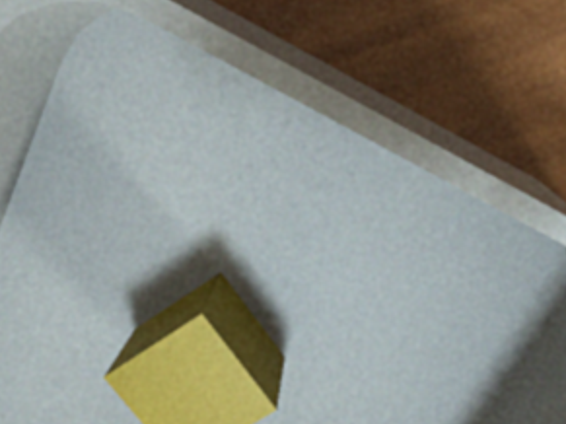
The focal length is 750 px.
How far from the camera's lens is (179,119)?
0.267m

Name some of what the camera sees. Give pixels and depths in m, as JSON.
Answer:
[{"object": "cube", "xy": [199, 370], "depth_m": 0.244}]

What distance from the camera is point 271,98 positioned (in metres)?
0.263

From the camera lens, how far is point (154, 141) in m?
0.269

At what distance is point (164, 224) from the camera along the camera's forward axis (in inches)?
10.89

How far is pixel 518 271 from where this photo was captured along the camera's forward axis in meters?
0.271

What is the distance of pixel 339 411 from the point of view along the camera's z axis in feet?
0.953
